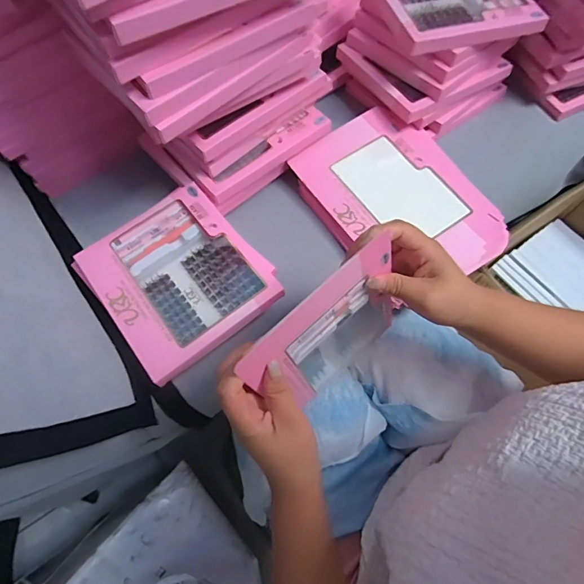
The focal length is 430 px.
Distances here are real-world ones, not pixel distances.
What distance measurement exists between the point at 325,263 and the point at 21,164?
1.329ft

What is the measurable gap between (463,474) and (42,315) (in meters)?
0.386

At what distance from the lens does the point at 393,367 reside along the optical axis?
20.71 inches

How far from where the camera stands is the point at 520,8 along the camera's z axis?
51.7cm

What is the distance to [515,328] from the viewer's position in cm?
37.8

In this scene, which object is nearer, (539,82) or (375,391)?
(375,391)

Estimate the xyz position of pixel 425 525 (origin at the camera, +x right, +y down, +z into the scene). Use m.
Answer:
(0.083, 0.145, 0.265)

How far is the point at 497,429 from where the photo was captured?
11.88 inches

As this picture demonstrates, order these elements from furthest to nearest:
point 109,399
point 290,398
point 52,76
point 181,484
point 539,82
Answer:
1. point 181,484
2. point 539,82
3. point 52,76
4. point 109,399
5. point 290,398

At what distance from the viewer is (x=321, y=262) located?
20.95 inches

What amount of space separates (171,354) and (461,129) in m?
0.524

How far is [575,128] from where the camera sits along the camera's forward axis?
641mm

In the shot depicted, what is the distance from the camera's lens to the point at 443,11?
0.538 metres

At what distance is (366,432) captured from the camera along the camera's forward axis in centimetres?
50.8

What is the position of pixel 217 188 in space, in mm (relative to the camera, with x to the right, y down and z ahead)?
(-90, -124, 513)

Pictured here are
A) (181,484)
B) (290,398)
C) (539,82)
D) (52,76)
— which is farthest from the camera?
(181,484)

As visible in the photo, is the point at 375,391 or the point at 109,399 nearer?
the point at 109,399

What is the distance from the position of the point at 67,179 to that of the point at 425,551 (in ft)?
1.929

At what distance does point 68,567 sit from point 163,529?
0.473 feet

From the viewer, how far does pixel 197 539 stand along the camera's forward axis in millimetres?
695

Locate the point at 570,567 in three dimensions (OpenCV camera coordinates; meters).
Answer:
(0.131, 0.130, 0.202)

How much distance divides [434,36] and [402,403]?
43.0cm

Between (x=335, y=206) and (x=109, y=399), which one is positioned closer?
(x=109, y=399)
